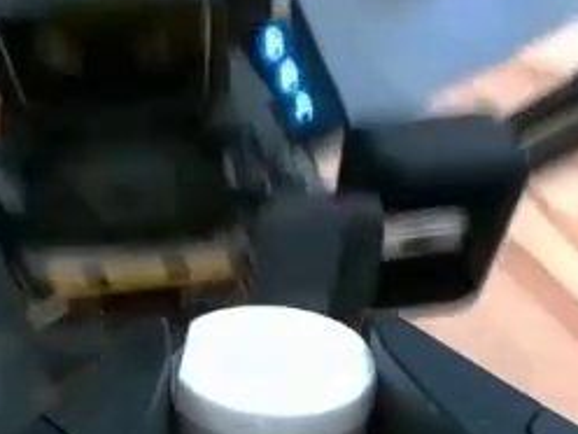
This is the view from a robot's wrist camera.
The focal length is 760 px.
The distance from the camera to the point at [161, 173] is 0.172 metres.
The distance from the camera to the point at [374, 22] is 2.887 metres.
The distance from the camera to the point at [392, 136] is 0.178 metres.
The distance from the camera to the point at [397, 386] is 0.094 metres.
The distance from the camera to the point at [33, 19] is 0.139 metres.
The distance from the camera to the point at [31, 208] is 0.170 metres.
